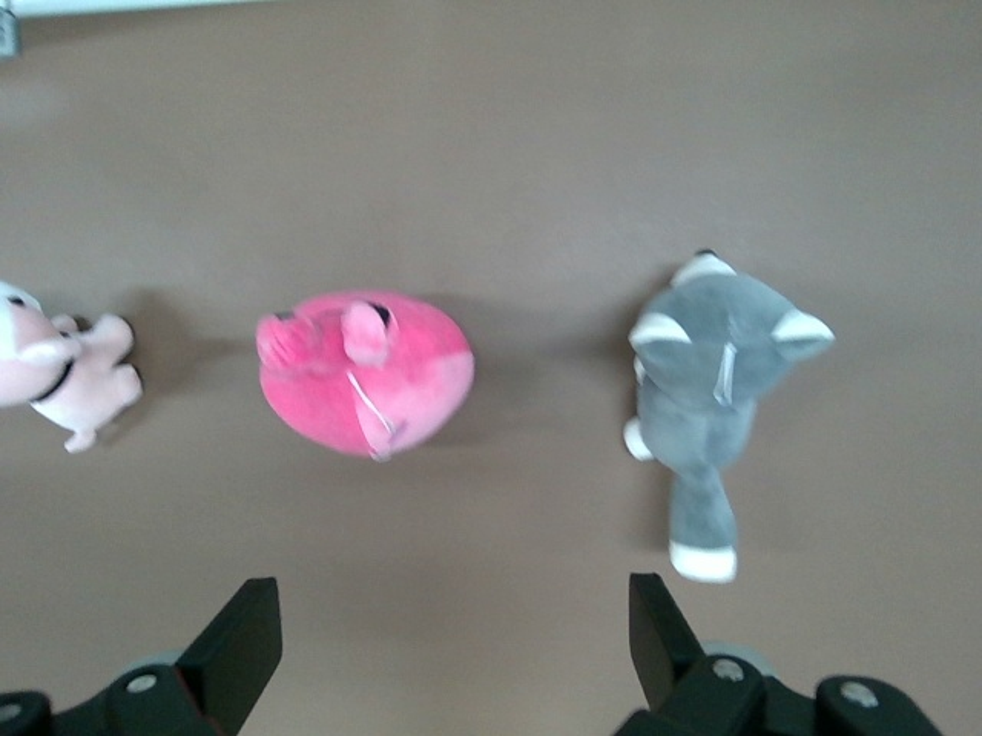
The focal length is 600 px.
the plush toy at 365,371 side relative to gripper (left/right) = left
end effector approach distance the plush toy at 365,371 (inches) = 11.6
